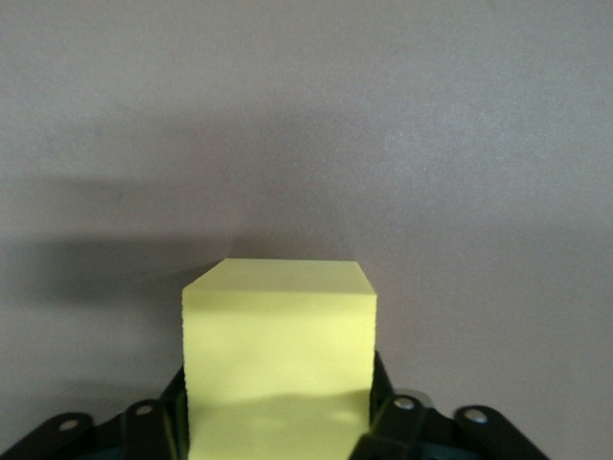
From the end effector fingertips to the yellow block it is 0.053 metres.
